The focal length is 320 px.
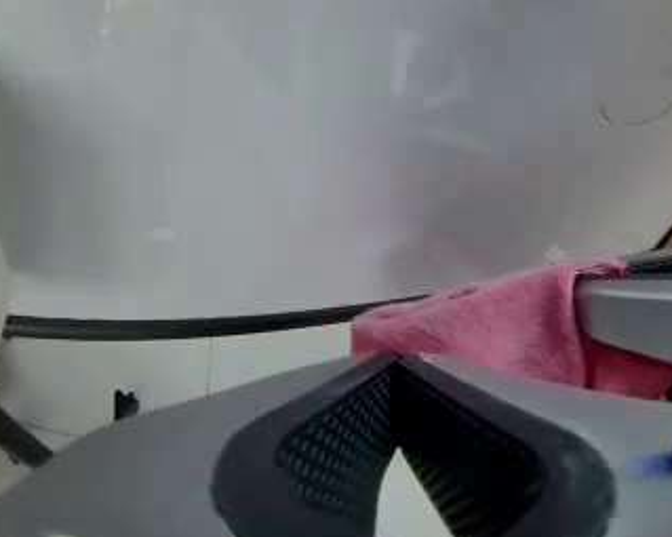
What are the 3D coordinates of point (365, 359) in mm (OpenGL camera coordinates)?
(9, -31, -111)

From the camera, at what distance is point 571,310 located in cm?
10.2

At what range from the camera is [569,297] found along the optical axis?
0.332 ft

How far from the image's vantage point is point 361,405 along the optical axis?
0.324 ft

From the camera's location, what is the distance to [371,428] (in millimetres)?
106

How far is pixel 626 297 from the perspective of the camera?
0.080 m

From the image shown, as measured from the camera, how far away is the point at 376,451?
0.361 ft

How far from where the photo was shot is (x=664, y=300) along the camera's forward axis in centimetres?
6.9

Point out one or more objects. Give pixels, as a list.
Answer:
- cloth (487, 319)

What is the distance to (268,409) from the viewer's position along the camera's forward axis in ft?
0.275

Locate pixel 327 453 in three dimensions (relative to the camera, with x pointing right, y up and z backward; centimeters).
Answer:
(-0.4, -5.0, -8.6)

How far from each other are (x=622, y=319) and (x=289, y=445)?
110mm
